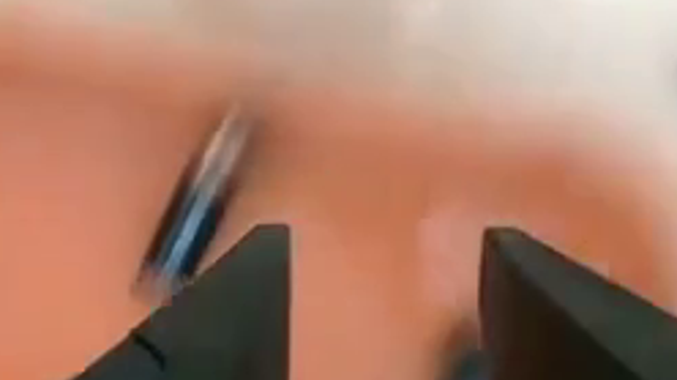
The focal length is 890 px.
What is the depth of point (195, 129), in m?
0.23
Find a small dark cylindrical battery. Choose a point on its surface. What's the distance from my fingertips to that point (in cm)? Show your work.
Where the fingertips would meet: pixel (392, 253), depth ≈ 10.9 cm
Small dark cylindrical battery: pixel (203, 195), depth ≈ 23.2 cm
Forward = object depth − fingertip depth = 23.2 − 10.9 = 12.3 cm
Right of the fingertips ≈ -3.7 cm
Down from the fingertips ≈ 0.6 cm
Distance = √(forward² + right² + down²) = √(12.3² + (-3.7)² + 0.6²) = 12.9 cm
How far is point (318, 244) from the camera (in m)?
0.23
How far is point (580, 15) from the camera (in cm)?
22.1
